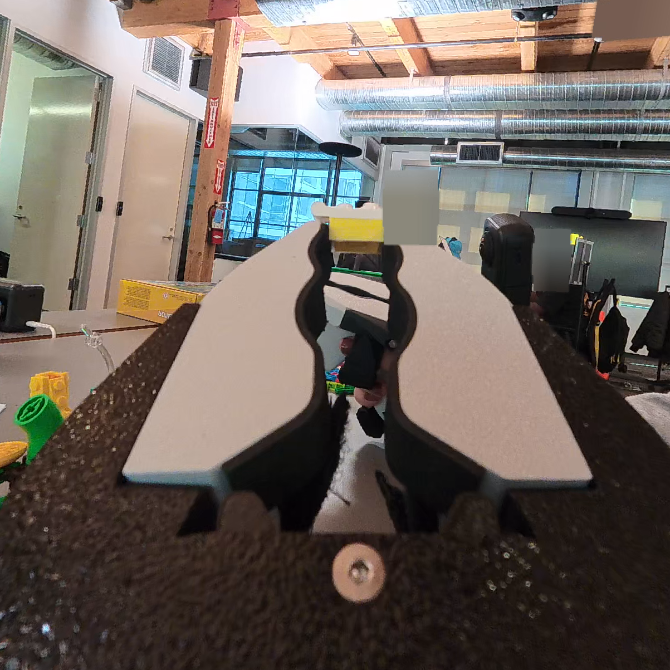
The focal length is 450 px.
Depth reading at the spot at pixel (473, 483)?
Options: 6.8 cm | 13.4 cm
6.8 cm

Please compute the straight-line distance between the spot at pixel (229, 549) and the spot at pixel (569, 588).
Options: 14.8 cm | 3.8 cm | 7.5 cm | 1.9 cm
3.8 cm

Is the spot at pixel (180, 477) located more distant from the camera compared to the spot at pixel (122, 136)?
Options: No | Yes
No

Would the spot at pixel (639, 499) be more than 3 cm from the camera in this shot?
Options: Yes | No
Yes

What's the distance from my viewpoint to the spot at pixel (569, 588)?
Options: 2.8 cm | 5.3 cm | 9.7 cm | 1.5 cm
5.3 cm

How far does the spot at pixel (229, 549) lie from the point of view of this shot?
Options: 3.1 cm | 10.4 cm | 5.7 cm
5.7 cm

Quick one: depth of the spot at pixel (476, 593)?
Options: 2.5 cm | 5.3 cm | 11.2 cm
5.3 cm

